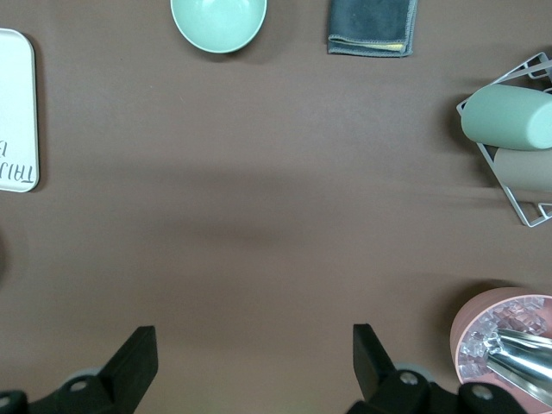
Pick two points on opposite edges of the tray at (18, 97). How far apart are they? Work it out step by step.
Real span ≈ 26.3 cm
Opposite edges: (19, 33), (19, 191)
Apparent span = 191 - 33 = 158 px
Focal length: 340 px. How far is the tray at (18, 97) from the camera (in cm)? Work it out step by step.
Distance = focal length * real span / apparent span = 340 * 26.3 / 158 = 56.6 cm
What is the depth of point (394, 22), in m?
0.48
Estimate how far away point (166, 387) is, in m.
0.65
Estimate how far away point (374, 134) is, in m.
0.53
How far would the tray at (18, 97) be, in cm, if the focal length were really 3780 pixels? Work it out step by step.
Distance = focal length * real span / apparent span = 3780 * 26.3 / 158 = 629.2 cm
